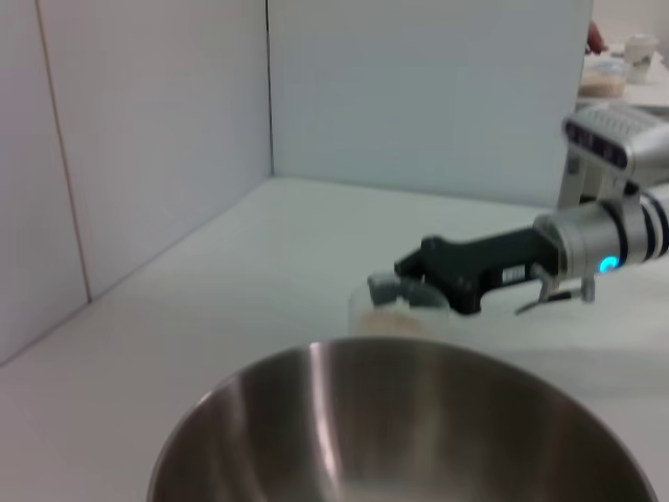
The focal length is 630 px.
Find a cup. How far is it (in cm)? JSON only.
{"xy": [640, 46], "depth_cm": 168.5}
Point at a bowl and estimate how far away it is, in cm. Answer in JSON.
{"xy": [351, 418], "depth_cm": 39.3}
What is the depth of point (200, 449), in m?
0.330
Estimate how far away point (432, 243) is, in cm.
50.7
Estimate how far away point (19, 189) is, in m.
0.493
